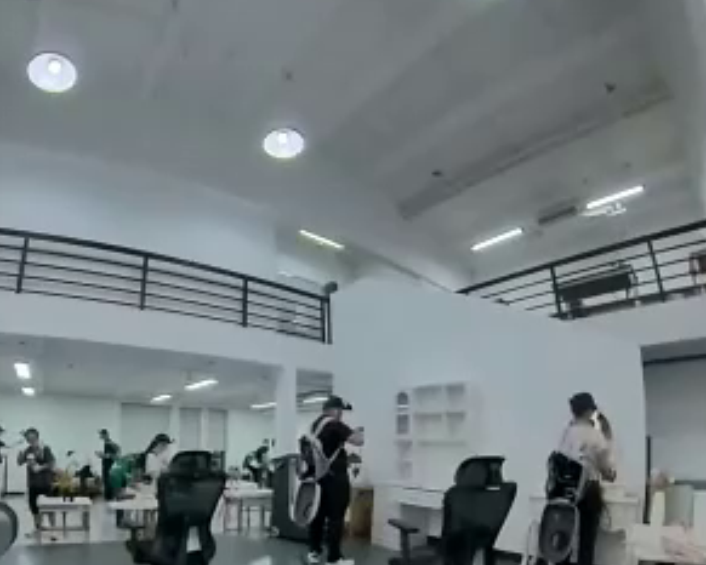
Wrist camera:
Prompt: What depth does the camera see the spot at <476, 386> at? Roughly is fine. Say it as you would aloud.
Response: Four hundred eighteen centimetres

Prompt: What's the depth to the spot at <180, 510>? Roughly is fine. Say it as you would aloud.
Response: One hundred seventy-two centimetres

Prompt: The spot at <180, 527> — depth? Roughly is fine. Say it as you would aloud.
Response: One hundred seventy centimetres

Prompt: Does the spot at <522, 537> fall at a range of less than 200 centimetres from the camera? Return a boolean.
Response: False

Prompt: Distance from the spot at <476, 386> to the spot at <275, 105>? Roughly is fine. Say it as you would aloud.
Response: Four hundred sixty-two centimetres

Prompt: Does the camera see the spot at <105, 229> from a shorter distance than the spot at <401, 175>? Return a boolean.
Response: True

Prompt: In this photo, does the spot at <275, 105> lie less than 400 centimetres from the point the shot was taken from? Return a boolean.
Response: False

